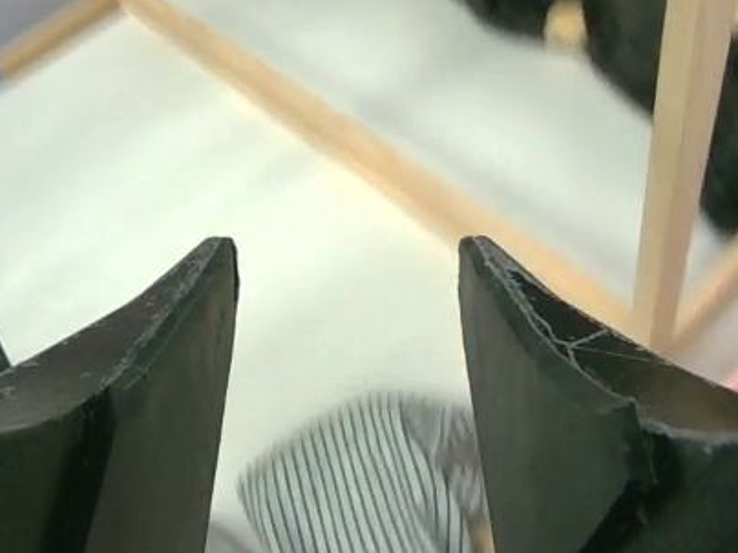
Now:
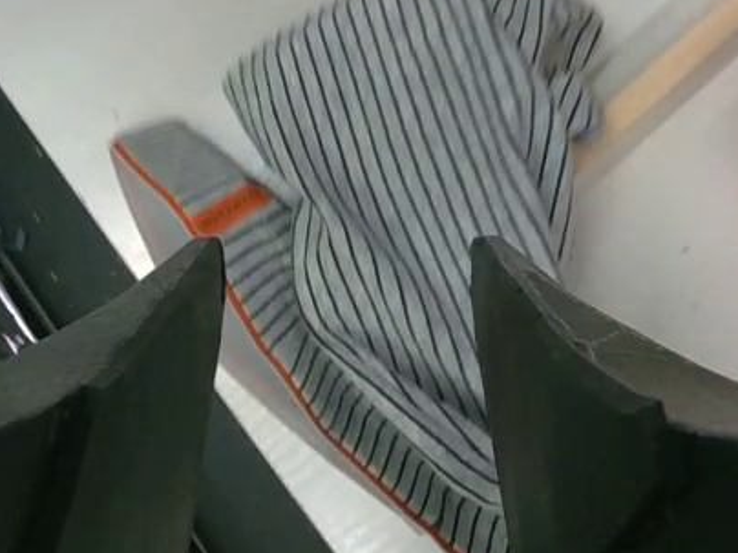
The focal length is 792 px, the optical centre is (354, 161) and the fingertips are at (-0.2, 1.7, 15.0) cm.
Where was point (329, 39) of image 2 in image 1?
[308, 453]
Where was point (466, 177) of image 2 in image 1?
[394, 545]
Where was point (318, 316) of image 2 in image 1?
out of view
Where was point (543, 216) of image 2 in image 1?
out of view
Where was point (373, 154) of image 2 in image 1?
[334, 535]
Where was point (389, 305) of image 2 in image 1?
out of view
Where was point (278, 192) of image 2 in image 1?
out of view
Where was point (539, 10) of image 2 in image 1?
[441, 424]
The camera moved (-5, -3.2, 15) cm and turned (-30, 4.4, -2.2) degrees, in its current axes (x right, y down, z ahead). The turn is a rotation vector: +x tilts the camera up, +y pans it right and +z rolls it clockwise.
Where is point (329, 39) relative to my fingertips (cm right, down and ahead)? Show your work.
Same point in image 1: (308, 453)
Lens distortion: small
Corrected for the turn = (308, 453) rotated by (30, -4.4, 2.2) degrees = (246, 22)
Shift in x = 246 - 329 = -83 px
Pixels from centre = 246 - 354 = -108 px
Depth = (focal length * move right - pixels from centre * move ahead) / shift = (792 * (-5) - (-108) * 15) / (-83) = (-3960 - (-1620)) / (-83) = -2340 / (-83) = 28.2 cm
Right of the camera = (x - centre x) * depth / focal length = (329 - 354) * 28.2 / 792 = -0.9 cm
Down from the camera = (y - centre y) * depth / focal length = (39 - 161) * 28.2 / 792 = -4.3 cm
From the fingertips = (right, down, depth) - fingertips = (-0.9, -4.3, 28.2) - (-0.2, 1.7, 15.0) = (-0.7, -6.0, 13.2) cm
If I closed now, would that point be between the fingertips? no
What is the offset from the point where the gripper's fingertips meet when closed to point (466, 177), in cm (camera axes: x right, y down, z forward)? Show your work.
Same point in image 1: (394, 545)
Lens distortion: small
Corrected for the turn = (394, 545) rotated by (30, -4.4, 2.2) degrees = (325, 104)
Shift in x = 325 - 466 = -141 px
Pixels from centre = 325 - 354 = -29 px
Depth = (focal length * move right - pixels from centre * move ahead) / shift = (792 * (-5) - (-29) * 15) / (-141) = (-3960 - (-435)) / (-141) = -3525 / (-141) = 25.0 cm
Right of the camera = (x - centre x) * depth / focal length = (466 - 354) * 25.0 / 792 = 3.5 cm
Down from the camera = (y - centre y) * depth / focal length = (177 - 161) * 25.0 / 792 = 0.5 cm
From the fingertips = (right, down, depth) - fingertips = (3.5, 0.5, 25.0) - (-0.2, 1.7, 15.0) = (3.7, -1.2, 10.0) cm
If I closed now, would that point be between the fingertips? no
